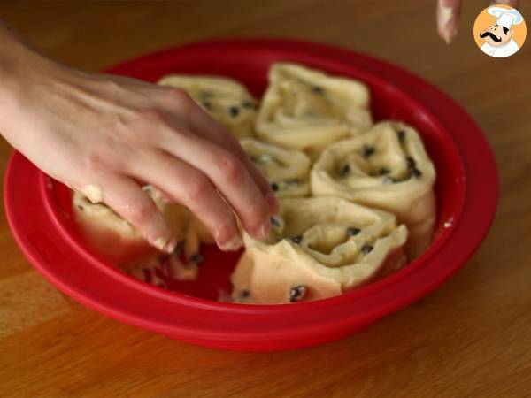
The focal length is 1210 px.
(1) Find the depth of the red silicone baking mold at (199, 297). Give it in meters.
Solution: 0.664 m.
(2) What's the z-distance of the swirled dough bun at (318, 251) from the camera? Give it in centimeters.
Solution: 66.8 cm.
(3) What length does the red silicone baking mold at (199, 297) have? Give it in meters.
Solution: 0.254 m.
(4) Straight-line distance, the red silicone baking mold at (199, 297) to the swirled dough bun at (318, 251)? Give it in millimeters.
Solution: 70 mm.
